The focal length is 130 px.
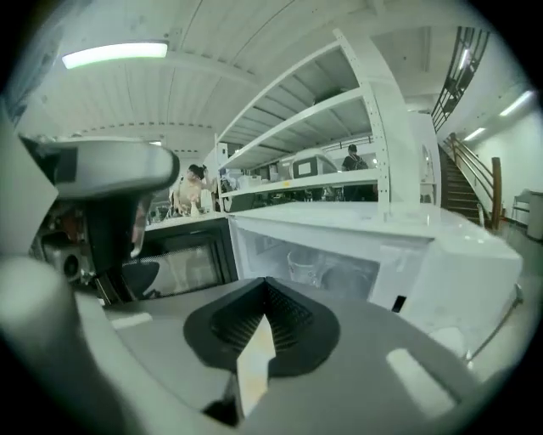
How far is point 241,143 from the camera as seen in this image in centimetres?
193.4

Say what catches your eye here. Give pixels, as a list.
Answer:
- clear cup (305, 265)

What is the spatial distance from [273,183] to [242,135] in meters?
1.222

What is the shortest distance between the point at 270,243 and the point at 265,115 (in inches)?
57.54

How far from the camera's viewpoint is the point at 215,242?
0.293 metres

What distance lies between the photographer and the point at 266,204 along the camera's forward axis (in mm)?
1469

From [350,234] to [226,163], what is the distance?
1.740m

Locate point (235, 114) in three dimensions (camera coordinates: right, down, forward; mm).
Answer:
(-785, -2302, 2439)

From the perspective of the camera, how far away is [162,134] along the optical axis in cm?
244.7

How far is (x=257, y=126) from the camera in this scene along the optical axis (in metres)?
1.457

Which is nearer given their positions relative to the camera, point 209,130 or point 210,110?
point 210,110

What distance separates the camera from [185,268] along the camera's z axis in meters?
0.265

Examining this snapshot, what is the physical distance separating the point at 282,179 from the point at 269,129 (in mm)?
902

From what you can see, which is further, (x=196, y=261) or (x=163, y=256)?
(x=196, y=261)

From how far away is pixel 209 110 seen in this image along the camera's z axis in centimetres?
214.7

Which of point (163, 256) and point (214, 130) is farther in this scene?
point (214, 130)

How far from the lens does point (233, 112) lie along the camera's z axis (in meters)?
2.366

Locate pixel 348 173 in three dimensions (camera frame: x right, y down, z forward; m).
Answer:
(0.388, -0.204, 0.560)
